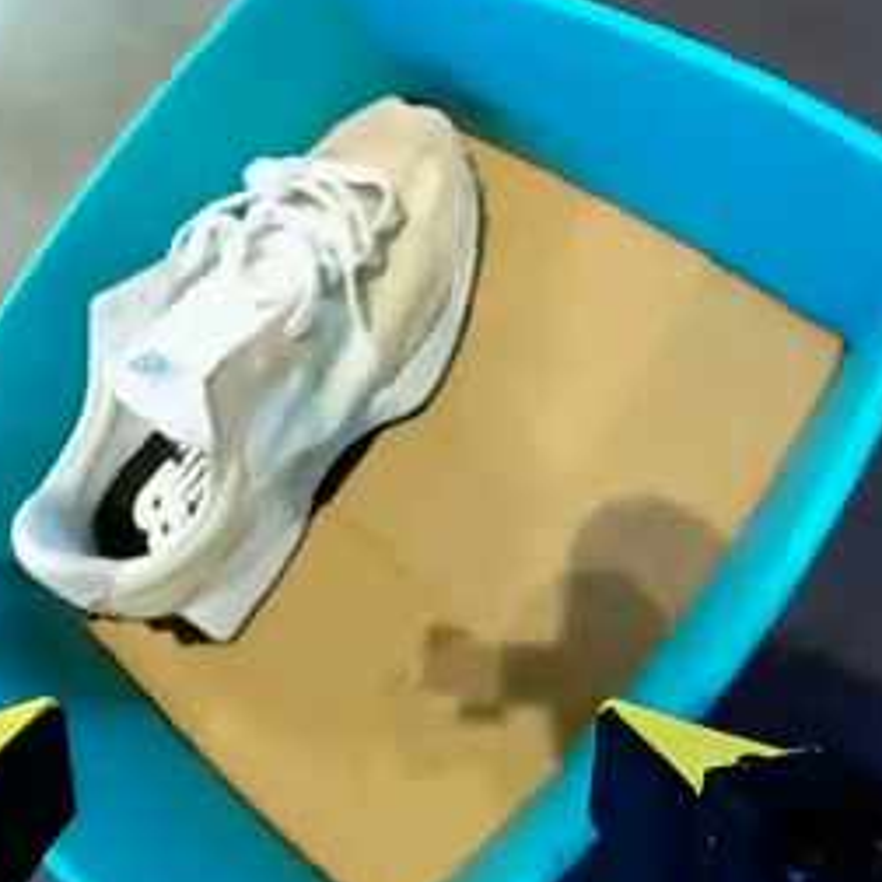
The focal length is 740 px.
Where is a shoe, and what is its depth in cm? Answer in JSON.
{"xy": [295, 320], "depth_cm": 28.2}
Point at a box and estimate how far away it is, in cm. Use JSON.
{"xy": [663, 127], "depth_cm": 26.0}
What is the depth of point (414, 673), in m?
0.330
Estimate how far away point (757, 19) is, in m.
0.343
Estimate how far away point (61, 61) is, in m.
1.858
